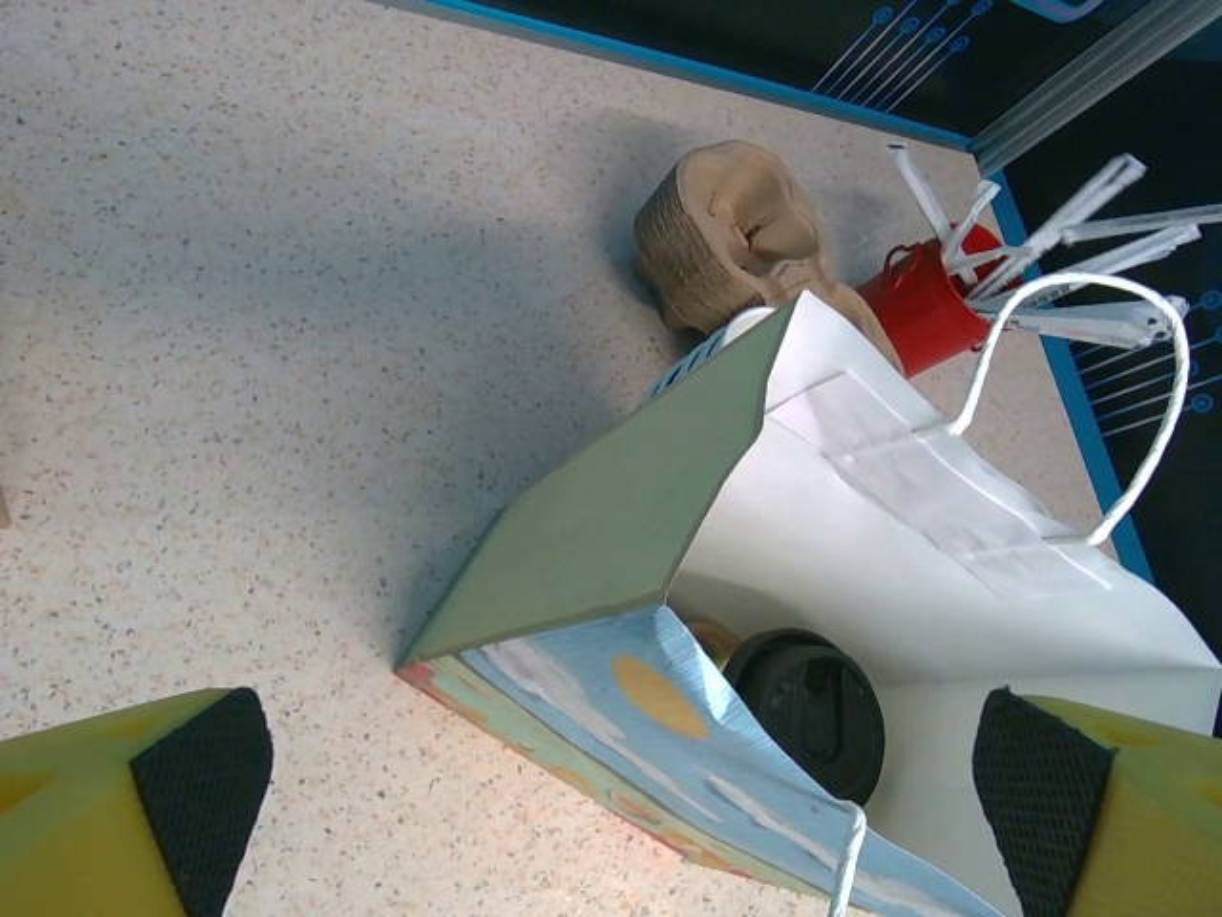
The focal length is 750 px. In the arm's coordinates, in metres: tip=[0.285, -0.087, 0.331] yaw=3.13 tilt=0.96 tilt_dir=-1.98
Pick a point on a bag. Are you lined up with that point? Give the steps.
Bag: at (791, 488)
Where the gripper would land, going straight down: (300, 748)
Gap right in the picture ≈ 0.153 m
Gap up in the picture ≈ 0.102 m
Picture right, in the arm's axes = (cos(yaw), sin(yaw)) = (cos(3.13), sin(3.13)) = (-1.000, 0.012)
Picture up, in the arm's axes = (-sin(yaw), cos(yaw)) = (-0.012, -1.000)
Move = gap right * picture right + gap up * picture up = 0.153 * (-1.000, 0.012) + 0.102 * (-0.012, -1.000) = (-0.154, -0.100) m
Target = tip + move = (0.285, -0.087) + (-0.154, -0.100) = (0.131, -0.187) m
Length of the move = sqrt((-0.154)^2 + (-0.100)^2) = 0.184 m
Lined up (within 0.02 m)? 0.184 >= 0.02, so no
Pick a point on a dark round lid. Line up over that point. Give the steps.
Dark round lid: at (812, 698)
Where the gripper would land, going straight down: (300, 748)
Gap right in the picture ≈ 0.195 m
Gap up in the picture ≈ 0.023 m
Picture right, in the arm's axes = (cos(yaw), sin(yaw)) = (cos(3.13), sin(3.13)) = (-1.000, 0.012)
Picture up, in the arm's axes = (-sin(yaw), cos(yaw)) = (-0.012, -1.000)
Move = gap right * picture right + gap up * picture up = 0.195 * (-1.000, 0.012) + 0.023 * (-0.012, -1.000) = (-0.195, -0.021) m
Target = tip + move = (0.285, -0.087) + (-0.195, -0.021) = (0.090, -0.108) m
Length of the move = sqrt((-0.195)^2 + (-0.021)^2) = 0.196 m
Already lined up (within 0.02 m)? 0.196 >= 0.02, so no
